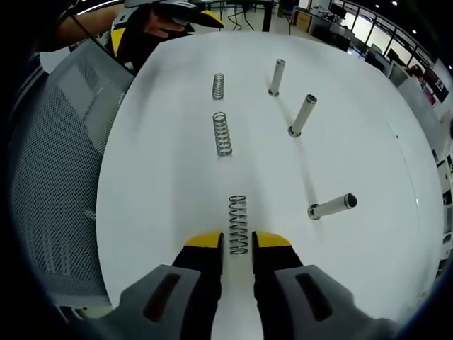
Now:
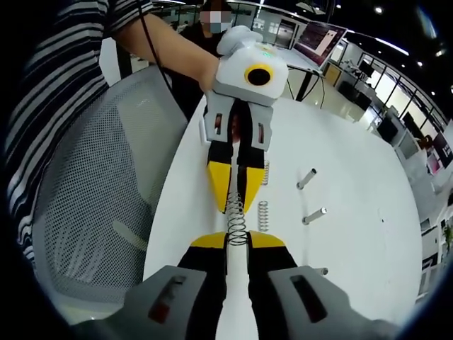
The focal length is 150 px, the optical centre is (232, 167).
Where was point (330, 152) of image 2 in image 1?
[307, 63]
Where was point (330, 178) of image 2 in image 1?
[313, 84]
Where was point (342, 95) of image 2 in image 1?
[318, 38]
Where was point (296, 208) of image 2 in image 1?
[273, 115]
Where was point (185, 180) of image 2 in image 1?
[125, 125]
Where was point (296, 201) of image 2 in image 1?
[271, 107]
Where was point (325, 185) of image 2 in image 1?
[309, 89]
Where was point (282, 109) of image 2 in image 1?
[239, 38]
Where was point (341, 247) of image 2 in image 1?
[359, 165]
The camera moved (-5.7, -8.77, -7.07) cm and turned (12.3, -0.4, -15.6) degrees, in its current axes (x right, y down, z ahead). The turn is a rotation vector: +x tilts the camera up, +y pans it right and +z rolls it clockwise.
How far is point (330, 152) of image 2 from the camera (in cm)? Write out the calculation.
Same point in image 1: (307, 63)
Lens distortion: too large to triangulate
Depth ≈ 37.2 cm
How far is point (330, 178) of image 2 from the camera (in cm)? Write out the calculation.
Same point in image 1: (313, 84)
Lens distortion: too large to triangulate
Depth ≈ 31.2 cm
